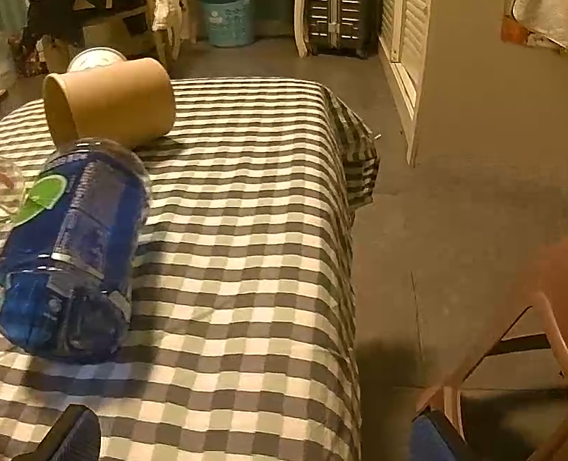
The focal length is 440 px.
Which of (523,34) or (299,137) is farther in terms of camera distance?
(523,34)

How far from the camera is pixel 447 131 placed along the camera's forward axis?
1.210 meters

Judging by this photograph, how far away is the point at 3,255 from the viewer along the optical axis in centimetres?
15.8

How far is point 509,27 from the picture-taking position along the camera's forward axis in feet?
3.177

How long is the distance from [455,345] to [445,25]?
0.801 m

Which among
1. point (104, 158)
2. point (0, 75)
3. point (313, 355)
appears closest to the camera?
point (313, 355)

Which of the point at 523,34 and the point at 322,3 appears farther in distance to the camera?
the point at 322,3

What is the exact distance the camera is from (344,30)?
6.873 ft

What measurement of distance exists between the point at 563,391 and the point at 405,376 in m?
0.336

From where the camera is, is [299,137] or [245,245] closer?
[245,245]

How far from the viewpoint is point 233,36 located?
2324 millimetres

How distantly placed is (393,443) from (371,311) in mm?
292

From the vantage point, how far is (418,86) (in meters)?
1.159

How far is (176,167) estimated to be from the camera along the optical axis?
0.323 m

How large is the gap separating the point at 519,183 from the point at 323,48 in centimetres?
136.3

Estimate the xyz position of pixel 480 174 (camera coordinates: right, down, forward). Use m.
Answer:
(0.621, -0.193, 1.281)

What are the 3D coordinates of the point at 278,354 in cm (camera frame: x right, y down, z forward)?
(-0.2, 5.4, 18.5)

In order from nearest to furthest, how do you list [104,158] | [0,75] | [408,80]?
1. [104,158]
2. [408,80]
3. [0,75]

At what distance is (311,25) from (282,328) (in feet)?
7.315

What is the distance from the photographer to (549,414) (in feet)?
2.132

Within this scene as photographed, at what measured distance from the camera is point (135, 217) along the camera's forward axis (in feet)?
0.686

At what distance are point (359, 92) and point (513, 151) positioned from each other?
2.517 ft

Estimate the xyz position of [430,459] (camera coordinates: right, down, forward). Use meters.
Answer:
(0.037, 0.055, 0.092)
